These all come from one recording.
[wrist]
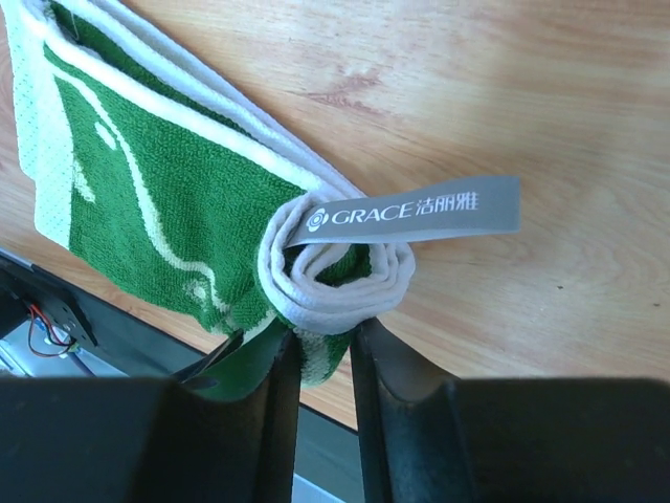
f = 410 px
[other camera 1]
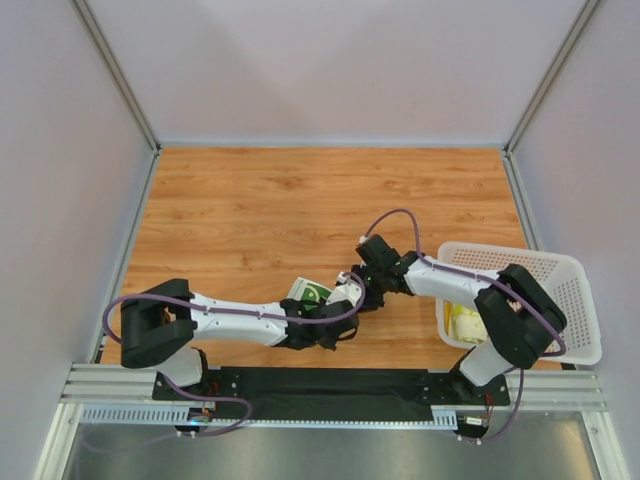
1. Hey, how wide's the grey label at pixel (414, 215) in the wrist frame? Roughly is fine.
12 millimetres
